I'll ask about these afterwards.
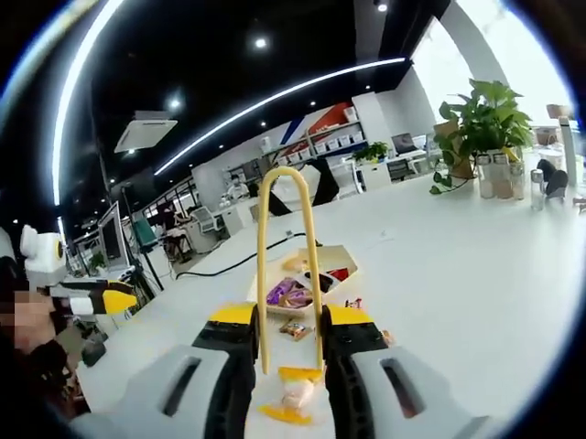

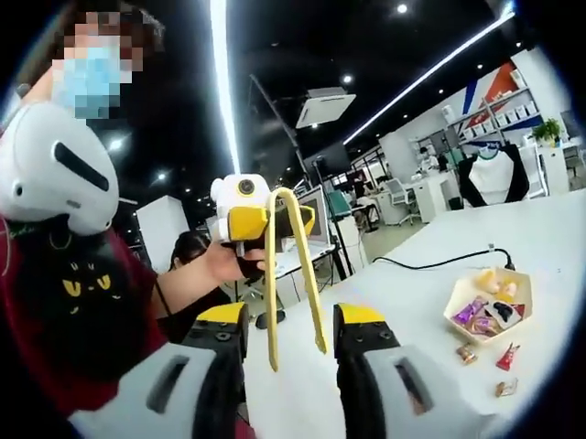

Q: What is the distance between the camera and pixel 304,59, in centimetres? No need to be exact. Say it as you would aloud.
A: One hundred ninety-six centimetres
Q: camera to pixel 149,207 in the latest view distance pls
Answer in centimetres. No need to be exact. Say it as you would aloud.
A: Four hundred sixteen centimetres
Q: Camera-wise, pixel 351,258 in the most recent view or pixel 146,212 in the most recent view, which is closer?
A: Pixel 351,258 in the most recent view
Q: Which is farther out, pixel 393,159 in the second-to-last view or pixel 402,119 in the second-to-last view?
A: Pixel 402,119 in the second-to-last view
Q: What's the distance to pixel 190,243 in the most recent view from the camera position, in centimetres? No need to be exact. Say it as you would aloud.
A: Sixty-three centimetres
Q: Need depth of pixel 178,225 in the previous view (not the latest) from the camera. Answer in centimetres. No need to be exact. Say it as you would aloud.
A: Three hundred ninety-nine centimetres
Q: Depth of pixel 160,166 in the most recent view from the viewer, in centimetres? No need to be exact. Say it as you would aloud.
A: Three hundred thirty-four centimetres
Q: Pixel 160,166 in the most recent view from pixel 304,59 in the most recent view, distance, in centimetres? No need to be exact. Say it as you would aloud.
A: Three hundred forty-four centimetres
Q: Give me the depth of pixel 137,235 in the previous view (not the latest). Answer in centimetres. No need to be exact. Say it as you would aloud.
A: One hundred thirty-nine centimetres
